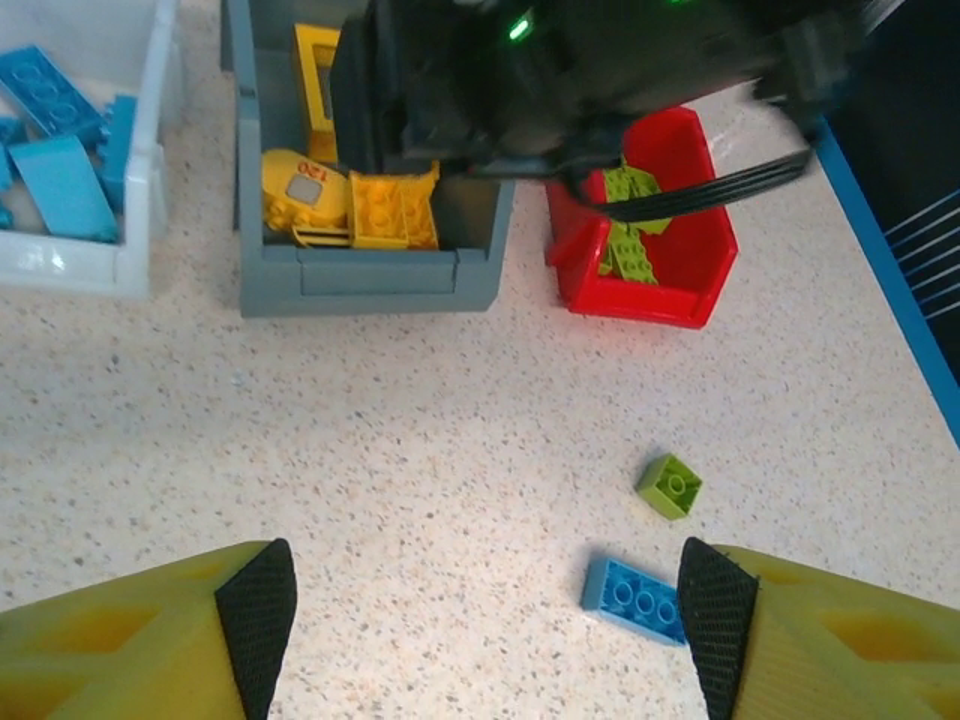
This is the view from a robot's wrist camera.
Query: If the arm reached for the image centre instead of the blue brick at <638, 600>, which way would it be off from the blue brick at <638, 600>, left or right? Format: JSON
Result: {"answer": "left"}
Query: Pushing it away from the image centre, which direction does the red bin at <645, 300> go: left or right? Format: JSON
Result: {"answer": "right"}
